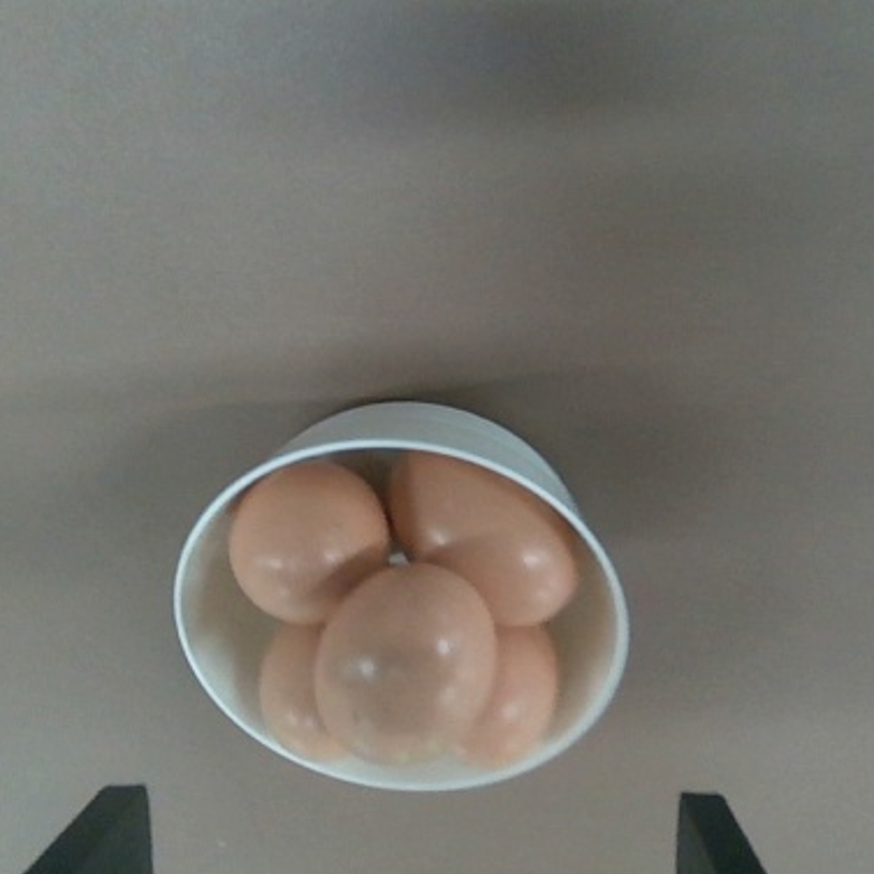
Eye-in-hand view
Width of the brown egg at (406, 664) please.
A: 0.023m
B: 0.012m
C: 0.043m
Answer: C
